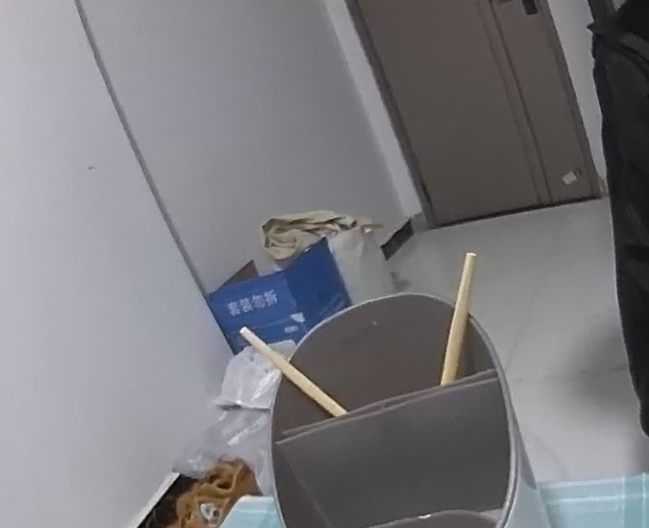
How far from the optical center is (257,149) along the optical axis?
188.2 cm

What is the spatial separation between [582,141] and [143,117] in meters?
1.73

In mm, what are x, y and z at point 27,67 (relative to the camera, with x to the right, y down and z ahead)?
(-738, -525, 1200)

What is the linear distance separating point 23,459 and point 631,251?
1.14 meters

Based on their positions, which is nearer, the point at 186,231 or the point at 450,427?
the point at 450,427

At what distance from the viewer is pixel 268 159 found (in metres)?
1.92

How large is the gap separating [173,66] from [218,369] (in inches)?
36.34

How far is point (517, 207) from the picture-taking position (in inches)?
97.78

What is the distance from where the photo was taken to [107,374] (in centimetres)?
123.5

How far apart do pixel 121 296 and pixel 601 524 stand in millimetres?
1238

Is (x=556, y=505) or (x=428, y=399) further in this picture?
(x=556, y=505)

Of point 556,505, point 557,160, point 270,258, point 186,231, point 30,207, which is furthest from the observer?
point 557,160

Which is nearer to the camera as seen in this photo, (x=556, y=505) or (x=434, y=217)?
(x=556, y=505)

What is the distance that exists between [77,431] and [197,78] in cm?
109.5

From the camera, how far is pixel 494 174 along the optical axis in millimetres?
2481

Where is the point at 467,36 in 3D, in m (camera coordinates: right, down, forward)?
(0.552, -1.020, 2.277)

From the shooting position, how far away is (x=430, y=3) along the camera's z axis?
7.508 ft

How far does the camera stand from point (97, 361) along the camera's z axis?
1225 mm

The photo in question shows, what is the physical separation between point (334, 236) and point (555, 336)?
0.68m

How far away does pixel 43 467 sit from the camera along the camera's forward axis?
1042mm

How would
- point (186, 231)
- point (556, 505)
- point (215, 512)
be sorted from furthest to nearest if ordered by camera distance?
1. point (186, 231)
2. point (215, 512)
3. point (556, 505)

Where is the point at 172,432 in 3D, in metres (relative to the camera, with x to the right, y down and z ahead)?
(-0.392, 0.397, 1.338)

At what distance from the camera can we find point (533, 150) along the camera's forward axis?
7.680ft
